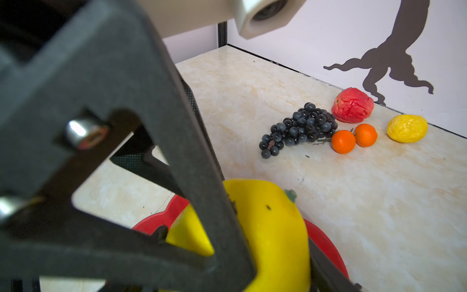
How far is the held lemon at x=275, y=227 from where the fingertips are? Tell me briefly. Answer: Straight-line range from the fingertips to the held lemon at x=275, y=227: 0.044 metres.
